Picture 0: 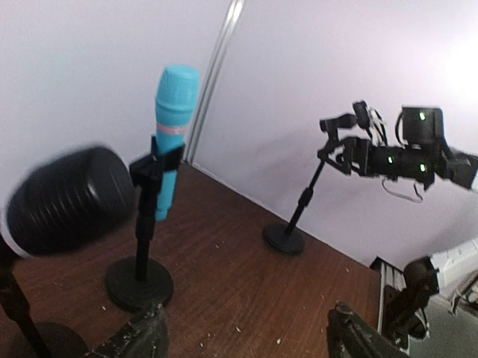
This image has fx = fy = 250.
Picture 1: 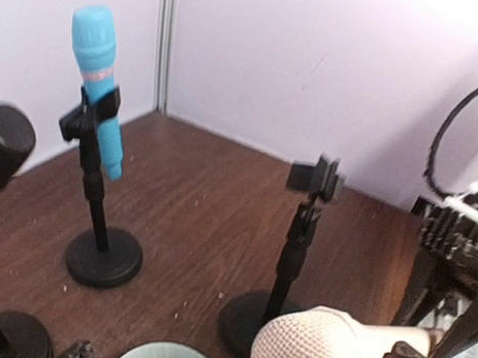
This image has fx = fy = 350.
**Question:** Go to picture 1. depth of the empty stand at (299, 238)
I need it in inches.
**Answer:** The empty stand at (299, 238) sits 11.9 inches from the camera.

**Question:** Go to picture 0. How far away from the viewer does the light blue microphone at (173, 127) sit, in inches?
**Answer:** The light blue microphone at (173, 127) lies at roughly 10.0 inches from the camera.

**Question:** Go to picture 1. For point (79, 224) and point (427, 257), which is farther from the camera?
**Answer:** Between point (79, 224) and point (427, 257), the more distant from the lens is point (79, 224).

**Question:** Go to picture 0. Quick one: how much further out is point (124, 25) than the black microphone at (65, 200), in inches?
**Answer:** The offset in depth of point (124, 25) relative to the black microphone at (65, 200) is 13.7 inches.

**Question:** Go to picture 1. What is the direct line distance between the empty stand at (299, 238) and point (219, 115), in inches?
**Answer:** The Euclidean distance from the empty stand at (299, 238) to point (219, 115) measures 24.5 inches.

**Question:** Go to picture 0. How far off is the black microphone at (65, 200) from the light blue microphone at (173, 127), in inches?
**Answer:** Going straight from the light blue microphone at (173, 127) to the black microphone at (65, 200) covers 7.4 inches.

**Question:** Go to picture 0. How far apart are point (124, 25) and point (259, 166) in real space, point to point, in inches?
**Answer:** Measured in 3D, the distance from point (124, 25) to point (259, 166) is 21.4 inches.

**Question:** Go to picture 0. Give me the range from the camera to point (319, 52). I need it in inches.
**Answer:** Judging by eye, point (319, 52) is 23.6 inches from the camera.

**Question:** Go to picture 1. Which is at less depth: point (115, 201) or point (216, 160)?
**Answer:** For point (115, 201) versus point (216, 160), closer to the camera is point (115, 201).

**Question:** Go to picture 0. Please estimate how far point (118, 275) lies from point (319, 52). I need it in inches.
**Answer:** A straight line from point (118, 275) to point (319, 52) would be 27.2 inches long.

